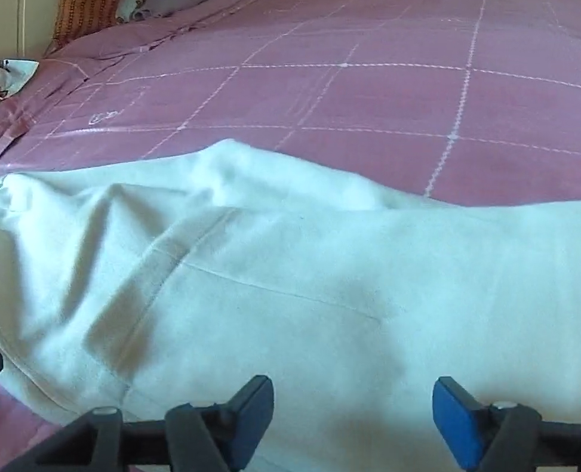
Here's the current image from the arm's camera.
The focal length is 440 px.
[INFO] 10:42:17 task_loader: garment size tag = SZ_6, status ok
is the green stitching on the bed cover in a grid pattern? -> It's a grid, but the stitching is white, not green
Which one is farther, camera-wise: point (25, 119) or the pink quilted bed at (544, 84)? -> point (25, 119)
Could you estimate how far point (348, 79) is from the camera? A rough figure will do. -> about 493 mm
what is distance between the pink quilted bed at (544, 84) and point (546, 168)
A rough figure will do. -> about 178 mm
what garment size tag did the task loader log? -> The logged garment size tag is SZ_6.
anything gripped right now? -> Nothing gripped, jaws are open
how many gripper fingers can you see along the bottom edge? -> There are two gripper fingers in view.
